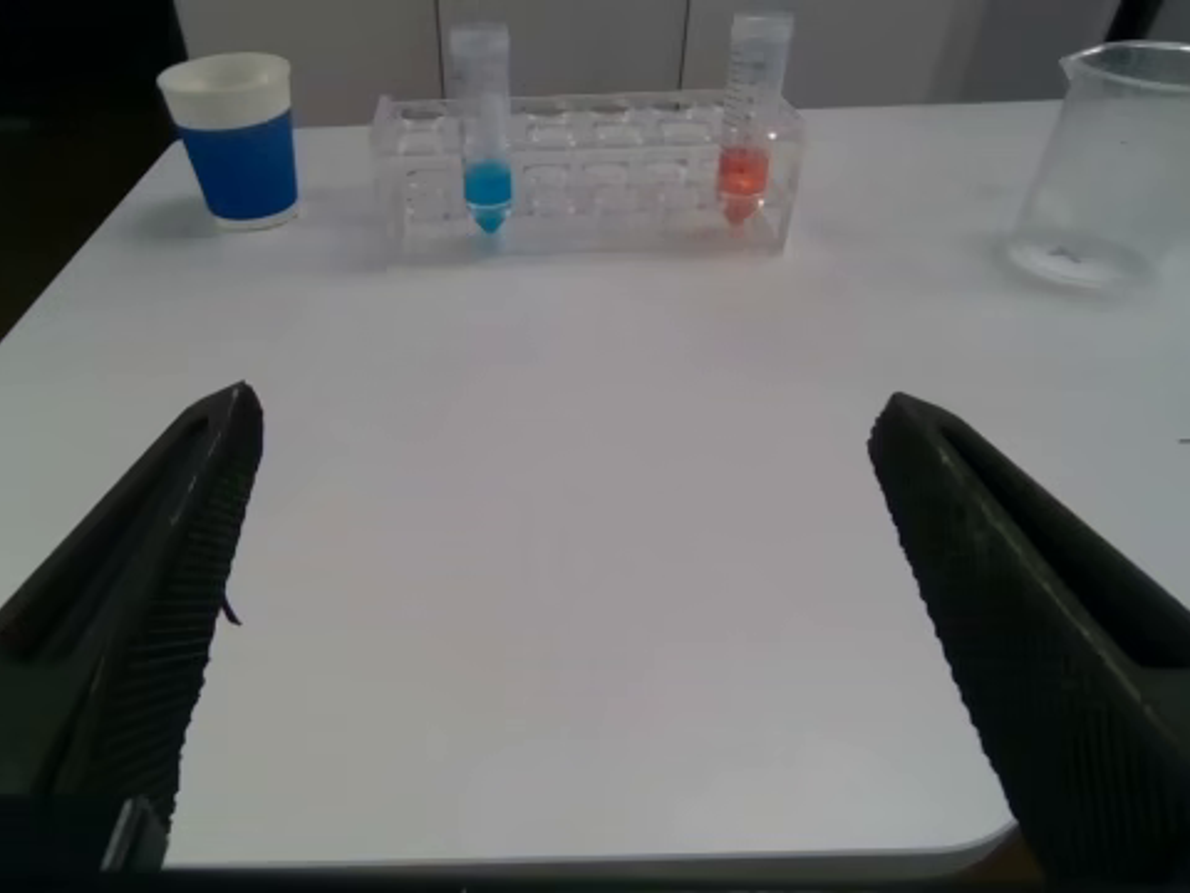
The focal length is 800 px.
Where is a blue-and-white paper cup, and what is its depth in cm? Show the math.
Location: (226, 120)
Endpoints: (222, 56), (232, 227)
Size in the image = √((232 − 222)² + (227 − 56)²) = 171 px
Physical size ≈ 10.5 cm
Depth = focal length × physical size / size in the image = 800 × 10.5 / 171 = 49.1 cm
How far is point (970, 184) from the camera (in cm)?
52.8
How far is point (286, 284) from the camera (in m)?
0.47
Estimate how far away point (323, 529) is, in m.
0.32
